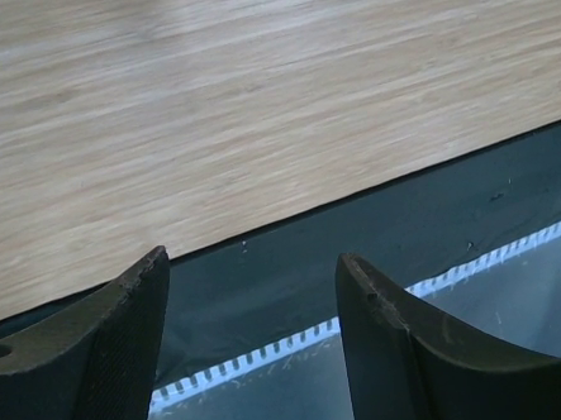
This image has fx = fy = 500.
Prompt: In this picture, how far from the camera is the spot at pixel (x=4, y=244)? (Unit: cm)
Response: 25 cm

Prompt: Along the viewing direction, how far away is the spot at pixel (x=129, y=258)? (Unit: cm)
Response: 28 cm

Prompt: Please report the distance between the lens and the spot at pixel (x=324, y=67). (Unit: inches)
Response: 10 in

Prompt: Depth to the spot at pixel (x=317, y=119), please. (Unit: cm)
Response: 28 cm

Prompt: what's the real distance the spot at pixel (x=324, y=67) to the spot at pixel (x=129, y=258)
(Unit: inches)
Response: 6 in

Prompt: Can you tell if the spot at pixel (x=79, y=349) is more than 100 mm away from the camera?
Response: no

